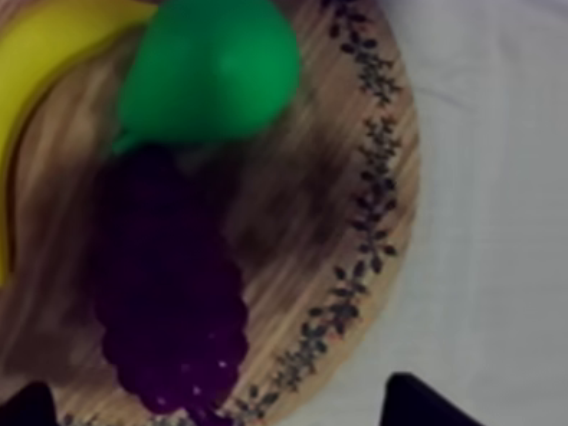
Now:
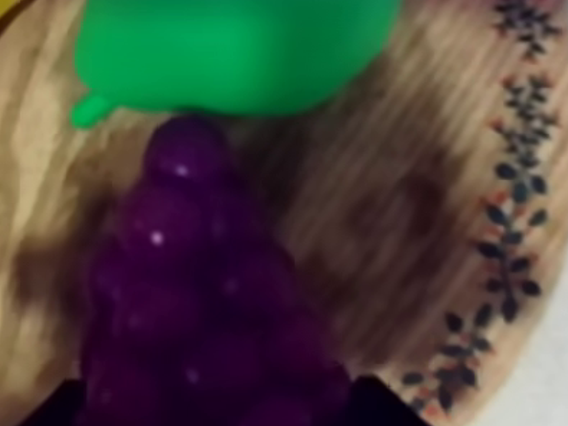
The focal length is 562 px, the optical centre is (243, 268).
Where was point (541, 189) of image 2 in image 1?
[391, 186]
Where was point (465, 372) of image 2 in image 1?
[350, 307]
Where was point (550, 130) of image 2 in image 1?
[395, 150]
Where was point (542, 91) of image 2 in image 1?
[390, 126]
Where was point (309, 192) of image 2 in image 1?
[246, 190]
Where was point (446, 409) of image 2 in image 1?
[341, 334]
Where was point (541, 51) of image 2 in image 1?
[388, 101]
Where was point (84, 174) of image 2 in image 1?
[103, 177]
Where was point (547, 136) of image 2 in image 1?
[393, 153]
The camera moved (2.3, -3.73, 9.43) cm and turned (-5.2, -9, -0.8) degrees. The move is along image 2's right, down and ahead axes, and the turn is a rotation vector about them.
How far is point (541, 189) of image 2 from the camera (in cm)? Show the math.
Match in image 1: (391, 186)
Lens distortion: too large to triangulate
Depth by eye ≈ 14.7 cm
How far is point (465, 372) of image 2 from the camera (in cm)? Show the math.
Match in image 1: (350, 307)
Lens distortion: too large to triangulate
Depth by eye ≈ 16.6 cm
